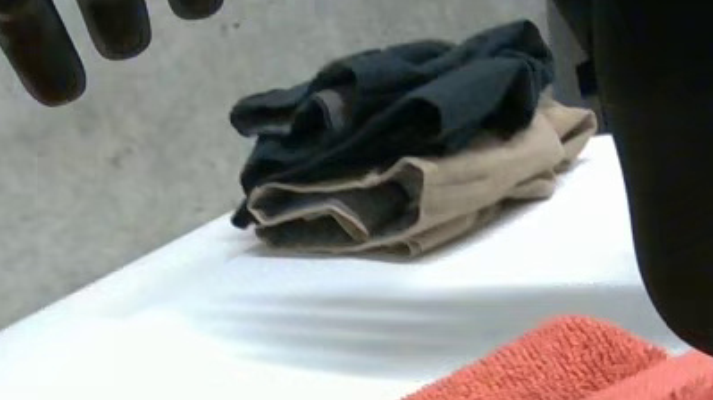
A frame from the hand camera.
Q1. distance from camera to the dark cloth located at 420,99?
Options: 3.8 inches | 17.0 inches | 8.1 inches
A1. 17.0 inches

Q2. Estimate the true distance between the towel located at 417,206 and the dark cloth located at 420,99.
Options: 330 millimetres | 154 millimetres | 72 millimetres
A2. 72 millimetres

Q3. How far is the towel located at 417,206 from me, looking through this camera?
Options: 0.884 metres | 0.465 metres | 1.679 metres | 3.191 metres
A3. 0.465 metres

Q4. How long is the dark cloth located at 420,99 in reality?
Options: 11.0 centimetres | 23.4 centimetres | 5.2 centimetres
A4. 23.4 centimetres

